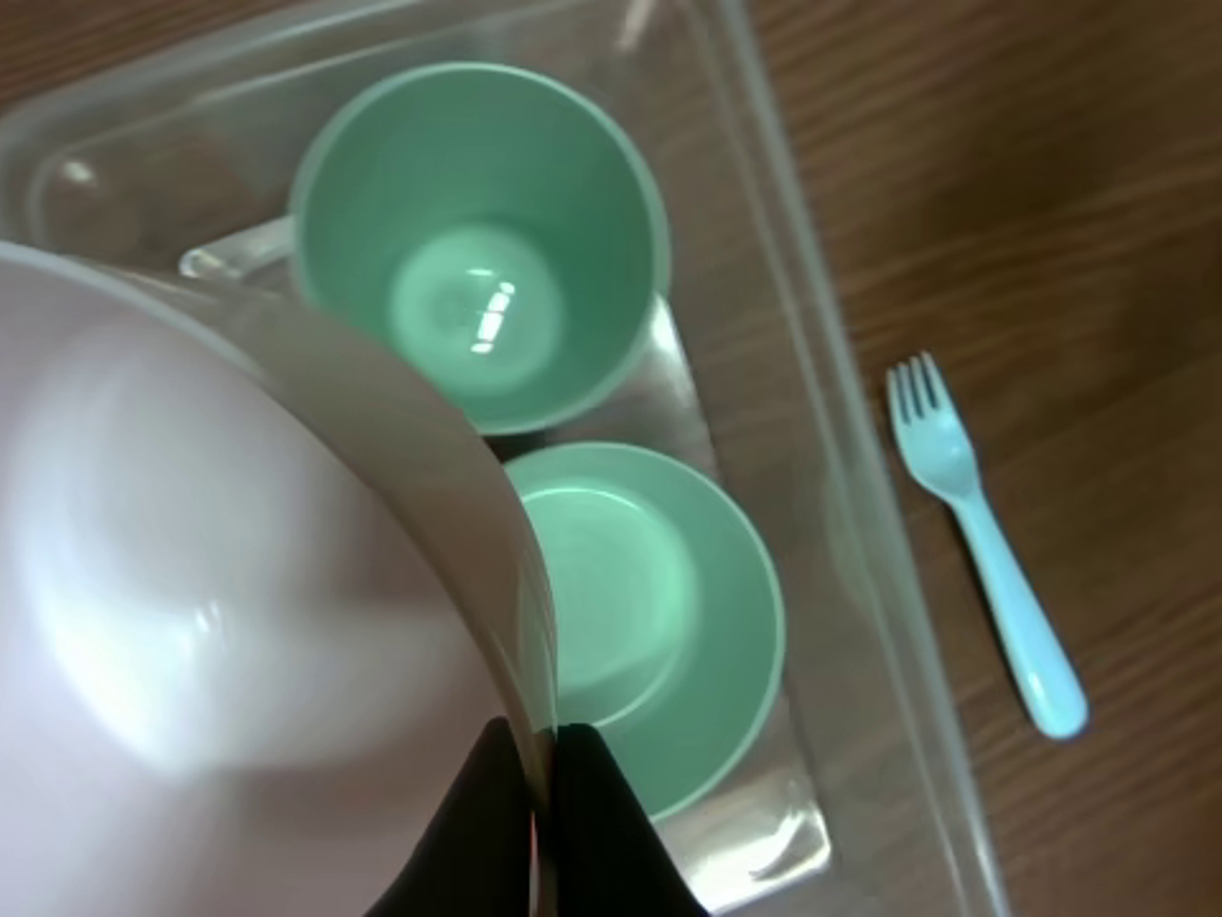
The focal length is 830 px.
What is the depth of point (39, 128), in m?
0.18
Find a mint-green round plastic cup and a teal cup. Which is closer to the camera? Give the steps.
Mint-green round plastic cup: pixel (665, 597), depth ~ 29.6 cm
Teal cup: pixel (474, 194), depth ~ 23.2 cm
Comparison: 23.2 < 29.6
Answer: teal cup
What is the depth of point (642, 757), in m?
0.28
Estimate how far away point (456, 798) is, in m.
0.07
